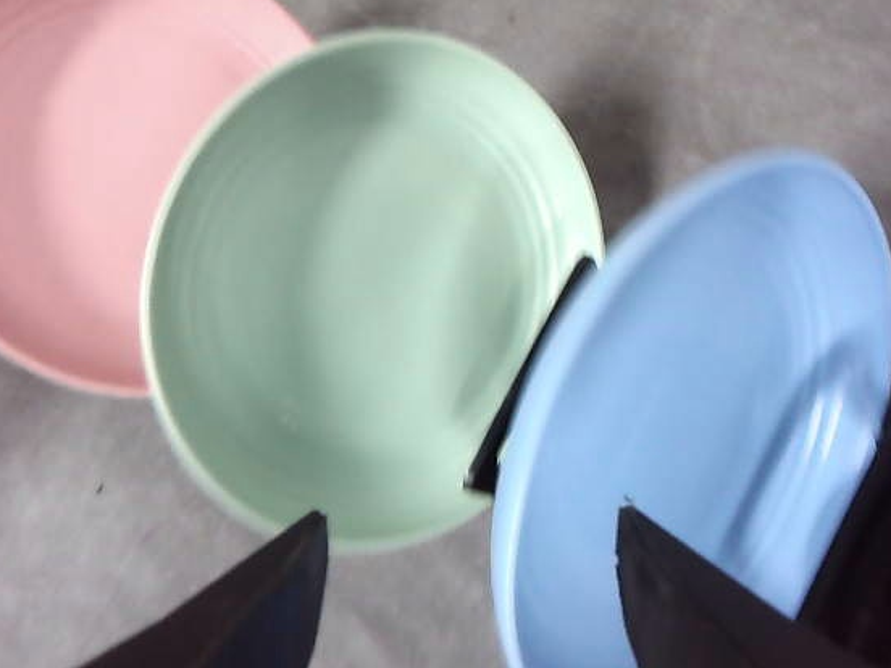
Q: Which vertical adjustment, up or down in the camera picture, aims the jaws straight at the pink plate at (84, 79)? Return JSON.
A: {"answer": "up"}
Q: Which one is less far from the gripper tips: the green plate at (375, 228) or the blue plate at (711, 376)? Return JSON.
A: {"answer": "blue plate"}
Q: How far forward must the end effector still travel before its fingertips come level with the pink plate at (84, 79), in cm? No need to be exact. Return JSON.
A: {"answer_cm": 26}
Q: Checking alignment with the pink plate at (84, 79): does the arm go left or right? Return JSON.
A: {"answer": "left"}
